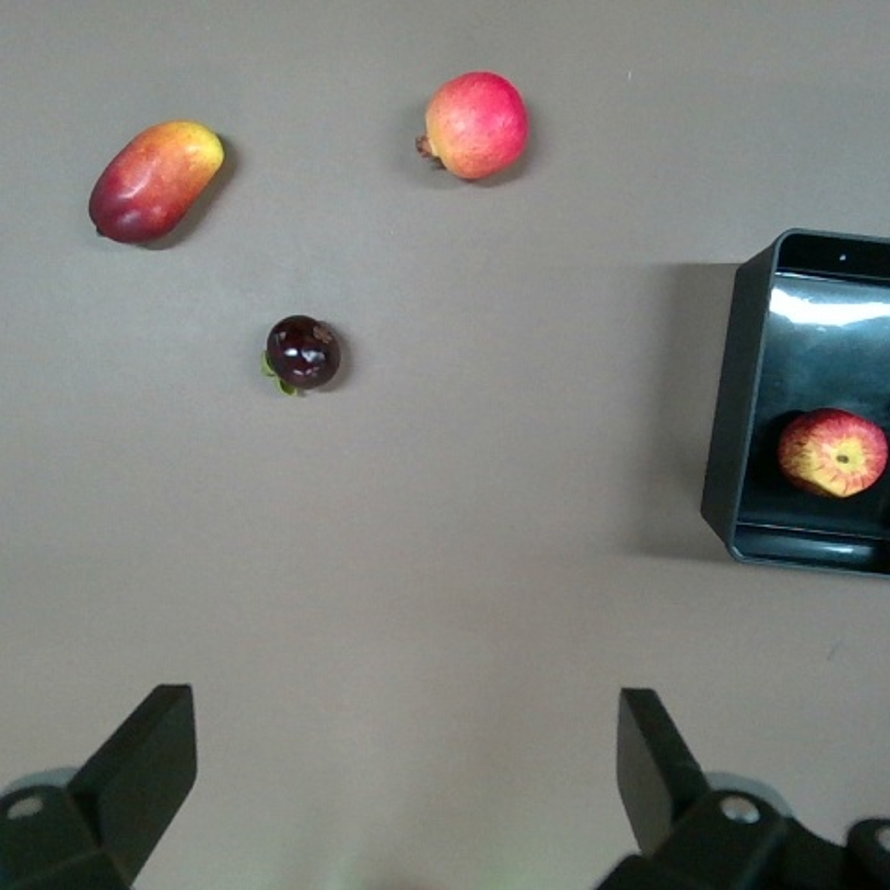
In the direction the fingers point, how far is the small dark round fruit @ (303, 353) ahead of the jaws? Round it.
42 cm.
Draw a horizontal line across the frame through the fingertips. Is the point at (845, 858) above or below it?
Below.
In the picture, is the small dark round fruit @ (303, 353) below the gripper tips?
No.
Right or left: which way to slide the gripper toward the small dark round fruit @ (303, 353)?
Left.
